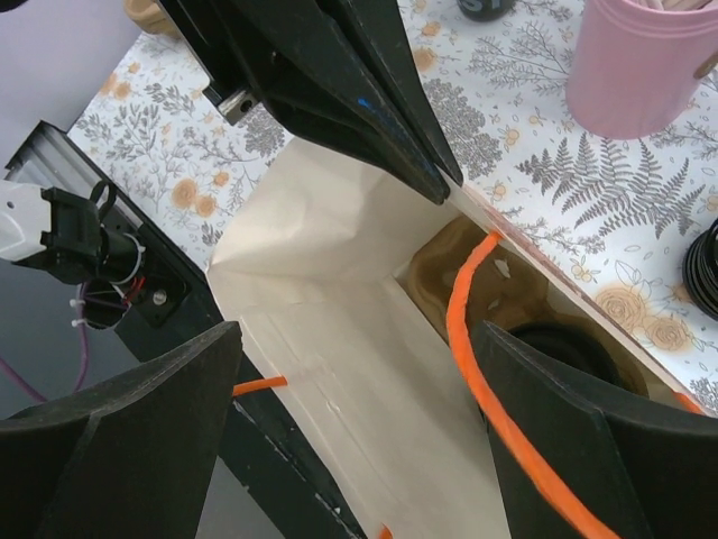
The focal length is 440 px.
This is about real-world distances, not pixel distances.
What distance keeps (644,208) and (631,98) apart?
0.324ft

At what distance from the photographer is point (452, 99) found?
1.547 ft

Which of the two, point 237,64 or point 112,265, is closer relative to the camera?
point 237,64

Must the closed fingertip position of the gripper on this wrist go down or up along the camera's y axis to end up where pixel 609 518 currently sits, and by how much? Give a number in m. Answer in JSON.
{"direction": "down", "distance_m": 0.020}

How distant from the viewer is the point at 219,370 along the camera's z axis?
0.422 feet

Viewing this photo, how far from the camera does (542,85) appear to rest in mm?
443

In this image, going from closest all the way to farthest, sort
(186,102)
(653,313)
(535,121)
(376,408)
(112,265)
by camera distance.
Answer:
(376,408) < (653,313) < (535,121) < (112,265) < (186,102)

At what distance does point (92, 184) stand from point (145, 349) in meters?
0.264

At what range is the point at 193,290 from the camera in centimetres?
53.3

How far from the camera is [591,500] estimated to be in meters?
0.073

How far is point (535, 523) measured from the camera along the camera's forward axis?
97 millimetres

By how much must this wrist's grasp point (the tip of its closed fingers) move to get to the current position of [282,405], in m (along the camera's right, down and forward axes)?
(-0.080, 0.120, 0.316)

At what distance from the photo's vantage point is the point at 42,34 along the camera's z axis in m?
0.602

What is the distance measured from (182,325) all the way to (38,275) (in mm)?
270

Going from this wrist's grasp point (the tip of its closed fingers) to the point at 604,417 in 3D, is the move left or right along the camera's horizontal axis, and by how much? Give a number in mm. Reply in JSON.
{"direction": "right", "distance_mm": 42}

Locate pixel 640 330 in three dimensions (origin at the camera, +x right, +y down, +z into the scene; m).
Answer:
(0.241, 0.048, 0.375)

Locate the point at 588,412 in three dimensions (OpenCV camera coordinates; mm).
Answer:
(39, 24, 75)

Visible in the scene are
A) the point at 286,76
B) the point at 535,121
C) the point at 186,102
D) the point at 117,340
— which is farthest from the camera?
the point at 186,102

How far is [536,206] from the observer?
42.2 cm

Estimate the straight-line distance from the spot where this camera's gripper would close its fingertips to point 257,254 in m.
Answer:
0.103

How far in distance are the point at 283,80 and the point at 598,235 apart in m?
0.342

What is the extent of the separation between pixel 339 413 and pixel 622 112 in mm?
350

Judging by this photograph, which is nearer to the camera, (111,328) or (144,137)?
(111,328)

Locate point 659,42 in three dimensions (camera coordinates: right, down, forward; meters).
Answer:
(0.200, -0.155, 0.290)

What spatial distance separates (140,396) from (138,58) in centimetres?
71.6

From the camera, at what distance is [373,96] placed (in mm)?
143
